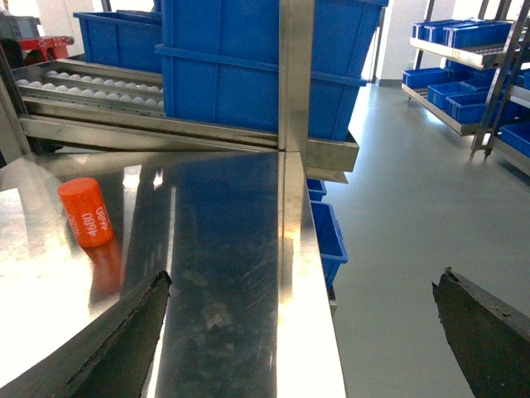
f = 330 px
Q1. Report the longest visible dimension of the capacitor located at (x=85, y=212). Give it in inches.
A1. 3.7 in.

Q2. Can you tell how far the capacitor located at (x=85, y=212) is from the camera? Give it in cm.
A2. 42.1 cm.

